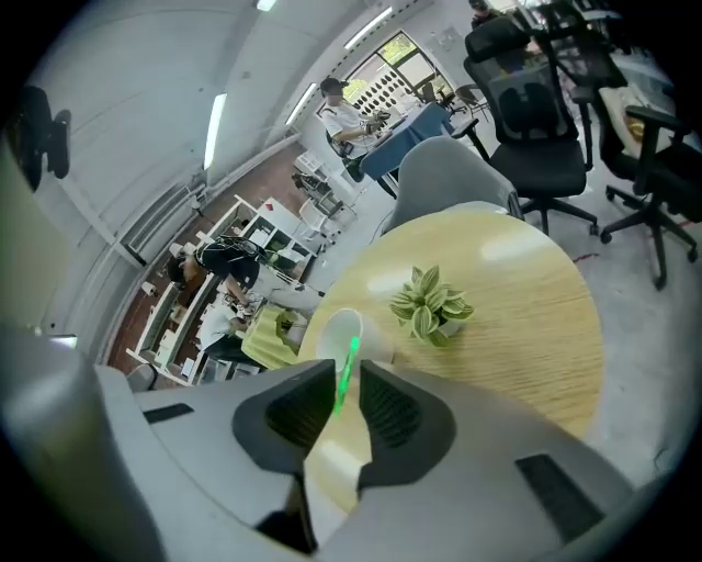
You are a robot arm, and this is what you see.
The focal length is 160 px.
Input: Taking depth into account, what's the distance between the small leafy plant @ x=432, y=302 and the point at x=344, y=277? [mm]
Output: 376 millimeters.
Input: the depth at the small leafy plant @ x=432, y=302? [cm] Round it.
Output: 18 centimeters.
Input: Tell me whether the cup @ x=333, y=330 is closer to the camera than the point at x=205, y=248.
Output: Yes.
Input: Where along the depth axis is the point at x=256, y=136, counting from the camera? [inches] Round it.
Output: 115 inches.
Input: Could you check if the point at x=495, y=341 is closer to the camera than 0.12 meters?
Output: No.
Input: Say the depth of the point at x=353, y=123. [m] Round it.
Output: 1.35 meters.
